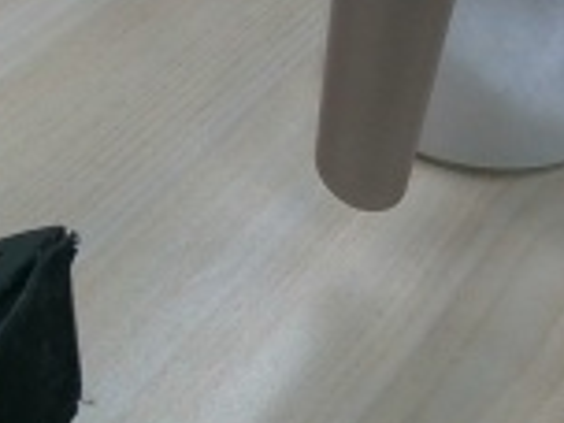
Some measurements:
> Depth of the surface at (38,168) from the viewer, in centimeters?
18.1 cm
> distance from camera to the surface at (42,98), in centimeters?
19.3 cm
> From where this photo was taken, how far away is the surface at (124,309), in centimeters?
16.0 cm
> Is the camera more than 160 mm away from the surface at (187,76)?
Yes
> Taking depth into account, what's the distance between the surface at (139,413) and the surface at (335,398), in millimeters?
36 mm
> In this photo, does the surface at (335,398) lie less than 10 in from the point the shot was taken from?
Yes
